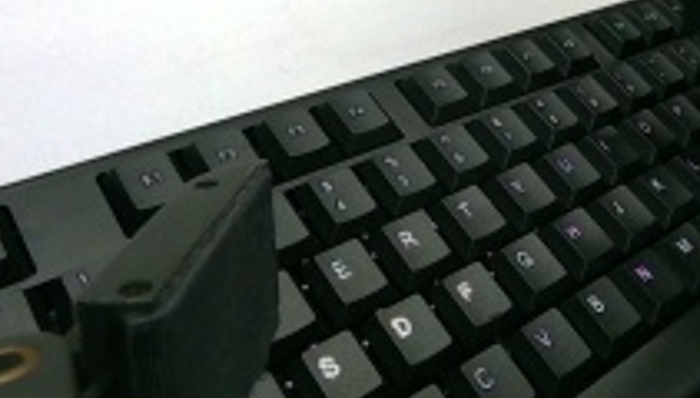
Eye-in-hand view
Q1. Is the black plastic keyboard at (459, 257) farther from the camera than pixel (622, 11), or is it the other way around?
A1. Pixel (622, 11).

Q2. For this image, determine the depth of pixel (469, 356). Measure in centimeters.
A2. Approx. 16.5 cm.

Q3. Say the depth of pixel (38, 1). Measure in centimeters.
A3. Approx. 23.4 cm.

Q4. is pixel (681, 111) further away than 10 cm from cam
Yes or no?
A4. Yes.

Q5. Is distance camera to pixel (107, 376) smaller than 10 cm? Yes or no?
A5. Yes.

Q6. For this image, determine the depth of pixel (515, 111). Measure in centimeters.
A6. Approx. 20.9 cm.

